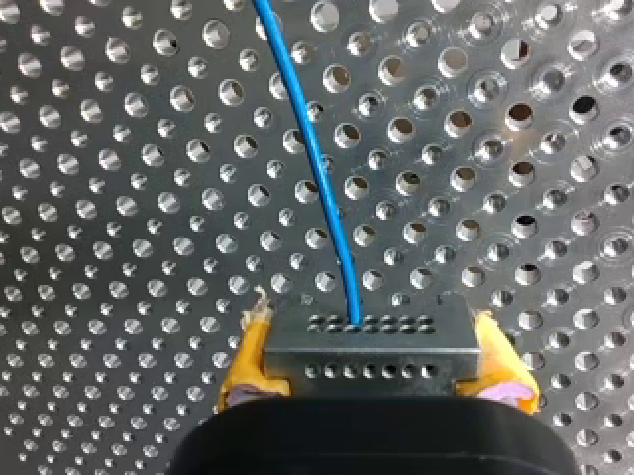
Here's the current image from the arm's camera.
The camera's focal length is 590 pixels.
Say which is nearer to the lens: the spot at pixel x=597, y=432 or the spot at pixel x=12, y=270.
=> the spot at pixel x=597, y=432
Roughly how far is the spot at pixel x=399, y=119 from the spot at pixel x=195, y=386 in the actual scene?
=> It's about 16.9 cm.
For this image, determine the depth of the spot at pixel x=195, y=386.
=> That's 29.7 cm.
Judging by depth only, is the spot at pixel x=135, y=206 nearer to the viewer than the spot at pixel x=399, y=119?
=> Nope
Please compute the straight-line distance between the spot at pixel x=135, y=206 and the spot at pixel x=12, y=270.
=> Somewhere around 8.0 cm.
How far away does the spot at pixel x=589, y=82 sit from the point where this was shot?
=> It's roughly 18.5 cm from the lens.
